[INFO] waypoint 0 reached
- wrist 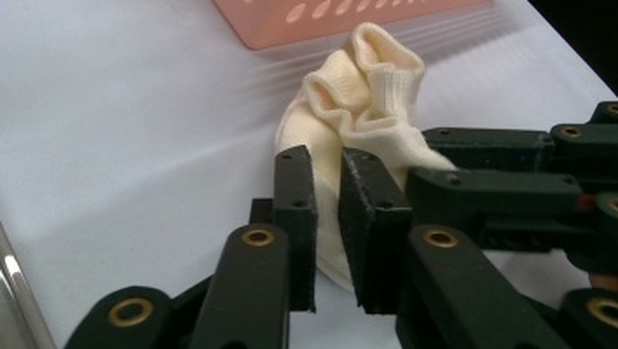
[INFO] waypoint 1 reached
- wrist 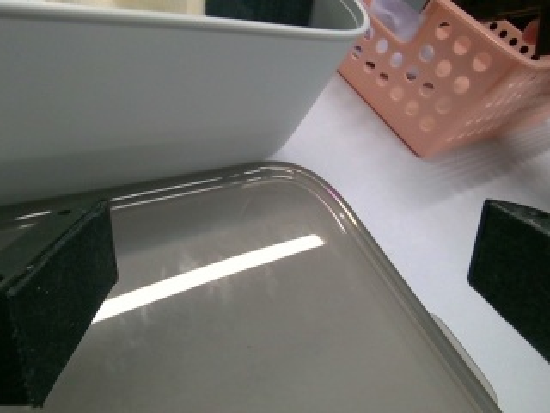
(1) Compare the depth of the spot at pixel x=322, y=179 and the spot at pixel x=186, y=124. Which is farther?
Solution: The spot at pixel x=322, y=179.
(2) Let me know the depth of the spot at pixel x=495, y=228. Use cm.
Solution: 8.5 cm.
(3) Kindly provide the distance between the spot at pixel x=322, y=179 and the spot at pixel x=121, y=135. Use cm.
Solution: 11.2 cm.
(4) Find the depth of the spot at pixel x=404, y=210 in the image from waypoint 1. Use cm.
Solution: 22.3 cm.
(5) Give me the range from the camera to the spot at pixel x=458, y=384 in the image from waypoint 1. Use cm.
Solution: 16.1 cm.
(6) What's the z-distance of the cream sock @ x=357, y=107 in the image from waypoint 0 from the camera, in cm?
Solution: 11.5 cm.
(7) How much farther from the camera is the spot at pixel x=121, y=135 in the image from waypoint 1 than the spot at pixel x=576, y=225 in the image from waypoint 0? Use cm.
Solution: 3.1 cm.
